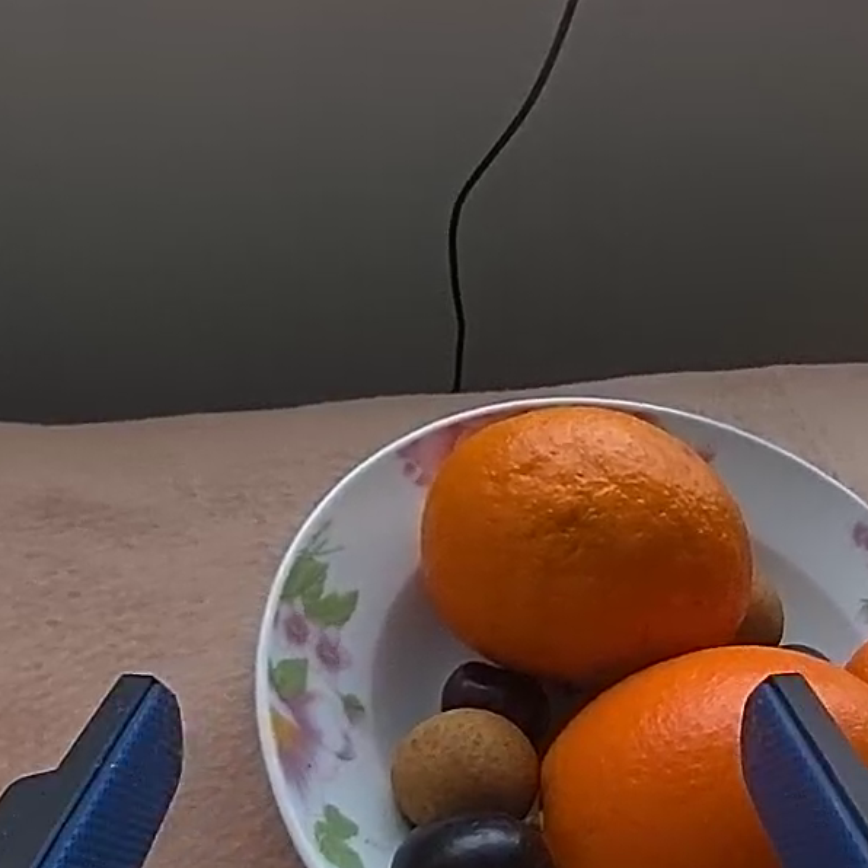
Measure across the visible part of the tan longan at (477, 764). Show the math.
Real size ≈ 2.8 cm
Endpoints: (391, 773), (538, 758)
Apparent size = √((538 - 391)² + (773 - 758)²) = 148 px
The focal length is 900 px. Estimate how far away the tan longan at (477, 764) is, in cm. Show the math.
Distance from the camera = focal length · real size / apparent size = 900 · 2.8 / 148 = 17.0 cm
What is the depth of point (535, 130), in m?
0.387
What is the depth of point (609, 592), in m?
0.165
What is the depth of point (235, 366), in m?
0.421
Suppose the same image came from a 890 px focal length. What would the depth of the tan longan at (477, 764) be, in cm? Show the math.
Distance from the camera = focal length · real size / apparent size = 890 · 2.8 / 148 = 16.8 cm
